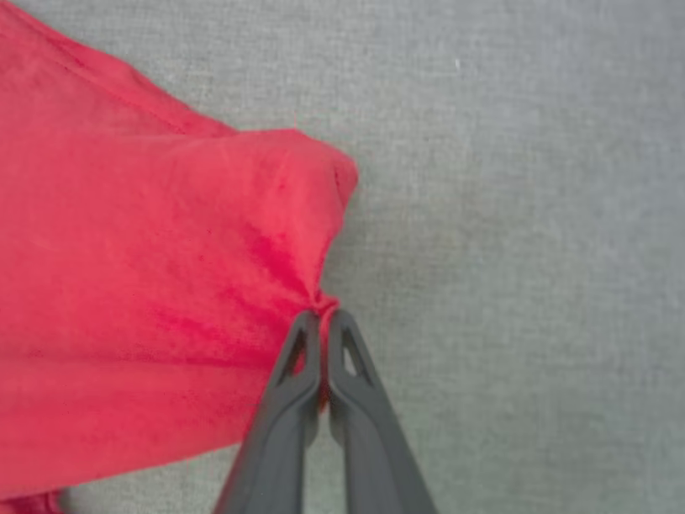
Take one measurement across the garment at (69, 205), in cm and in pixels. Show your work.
Physical size ≈ 17.5 cm
Edges: (69, 39), (69, 484)
Size in the image = 484 − 39 = 445 px
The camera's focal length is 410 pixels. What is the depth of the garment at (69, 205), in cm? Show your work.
Depth = focal length × physical size ÷ size in the image = 410 × 17.5 ÷ 445 = 16.1 cm
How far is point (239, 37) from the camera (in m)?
0.17
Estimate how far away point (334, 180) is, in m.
0.14
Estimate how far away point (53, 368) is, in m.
0.15
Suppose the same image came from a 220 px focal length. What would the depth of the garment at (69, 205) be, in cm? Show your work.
Depth = focal length × physical size ÷ size in the image = 220 × 17.5 ÷ 445 = 8.7 cm
